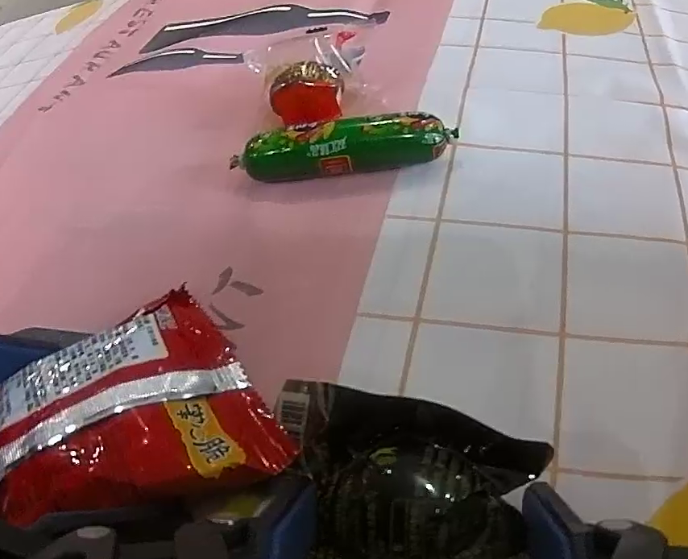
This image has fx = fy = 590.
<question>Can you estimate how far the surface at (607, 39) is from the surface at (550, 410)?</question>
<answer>245mm.</answer>
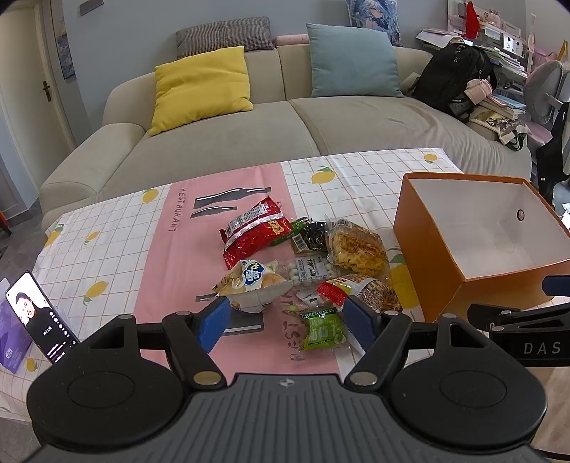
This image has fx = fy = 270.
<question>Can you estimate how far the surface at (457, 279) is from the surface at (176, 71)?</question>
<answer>1263mm.</answer>
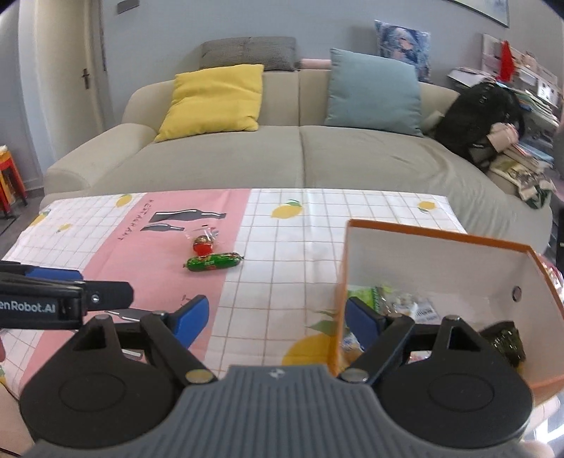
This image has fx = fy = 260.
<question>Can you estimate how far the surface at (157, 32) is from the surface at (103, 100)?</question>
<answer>1646mm.</answer>
